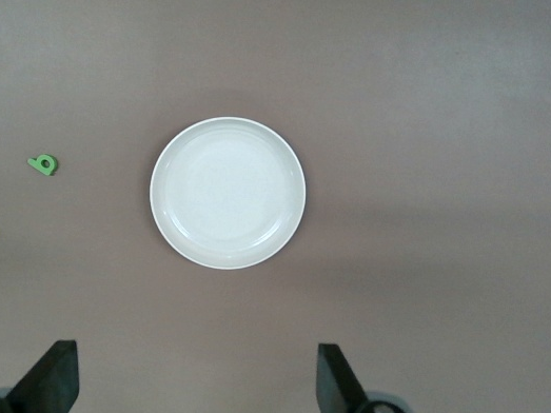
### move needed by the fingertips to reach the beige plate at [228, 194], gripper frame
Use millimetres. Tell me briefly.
About 14 millimetres right, 29 millimetres up and 381 millimetres forward.

